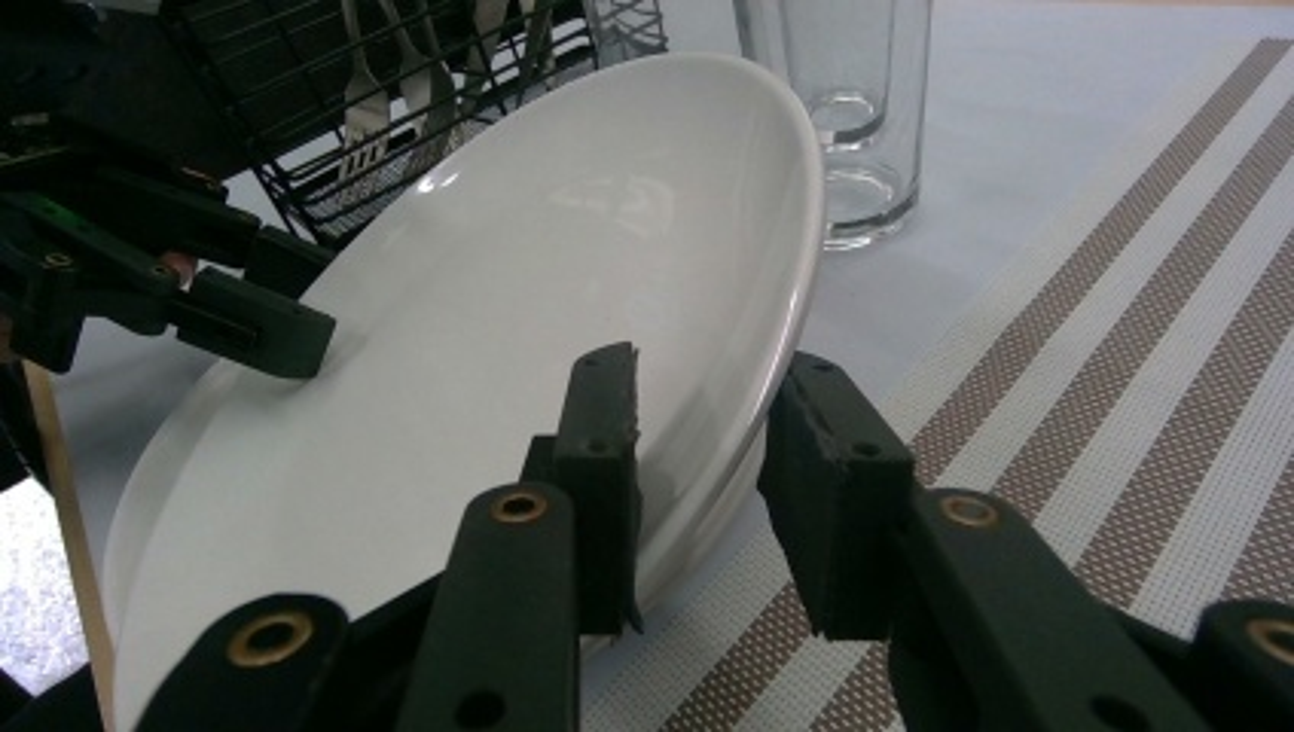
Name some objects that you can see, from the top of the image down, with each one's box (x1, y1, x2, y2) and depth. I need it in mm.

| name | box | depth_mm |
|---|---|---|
| silver fork | [339, 0, 391, 183] | 314 |
| clear drinking glass | [732, 0, 931, 250] | 200 |
| silver fork | [378, 0, 430, 137] | 305 |
| silver fork | [406, 0, 461, 177] | 300 |
| striped placemat | [583, 40, 1294, 729] | 175 |

